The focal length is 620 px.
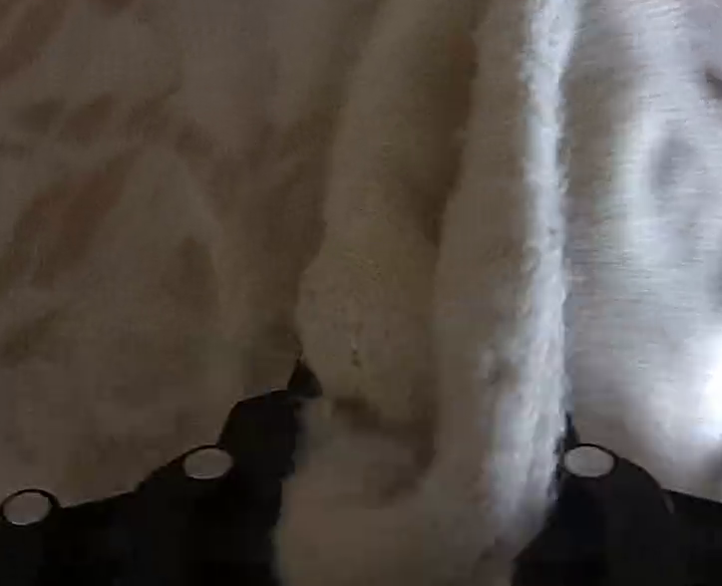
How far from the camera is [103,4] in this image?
0.390ft

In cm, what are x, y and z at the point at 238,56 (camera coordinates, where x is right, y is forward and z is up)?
(-2.9, 13.4, 5.4)

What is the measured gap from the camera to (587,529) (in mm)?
74

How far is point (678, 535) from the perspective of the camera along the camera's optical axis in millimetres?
66

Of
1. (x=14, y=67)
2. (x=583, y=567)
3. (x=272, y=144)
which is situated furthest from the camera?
(x=272, y=144)

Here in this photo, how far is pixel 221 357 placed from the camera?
12.8 centimetres

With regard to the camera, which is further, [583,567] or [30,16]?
[30,16]

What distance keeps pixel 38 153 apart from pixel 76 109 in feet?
0.043

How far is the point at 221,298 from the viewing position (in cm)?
12.9

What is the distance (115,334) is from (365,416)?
0.185 ft

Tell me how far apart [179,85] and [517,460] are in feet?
0.341

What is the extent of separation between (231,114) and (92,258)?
45 mm

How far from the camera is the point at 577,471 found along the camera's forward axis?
0.266 ft

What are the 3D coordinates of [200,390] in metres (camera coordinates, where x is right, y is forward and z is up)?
(-0.034, 0.127, -0.021)

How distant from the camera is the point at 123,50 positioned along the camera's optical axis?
12.2 cm

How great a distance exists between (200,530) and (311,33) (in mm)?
115

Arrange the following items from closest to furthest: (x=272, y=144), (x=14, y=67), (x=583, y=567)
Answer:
(x=583, y=567) < (x=14, y=67) < (x=272, y=144)

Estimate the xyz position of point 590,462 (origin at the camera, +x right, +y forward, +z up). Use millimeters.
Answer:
(33, 83, -26)

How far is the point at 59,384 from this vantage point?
0.383ft

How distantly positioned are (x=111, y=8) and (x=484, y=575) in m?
0.133

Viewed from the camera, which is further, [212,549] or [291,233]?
[291,233]

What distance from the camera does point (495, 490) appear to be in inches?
3.20

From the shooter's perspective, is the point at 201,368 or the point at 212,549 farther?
the point at 201,368
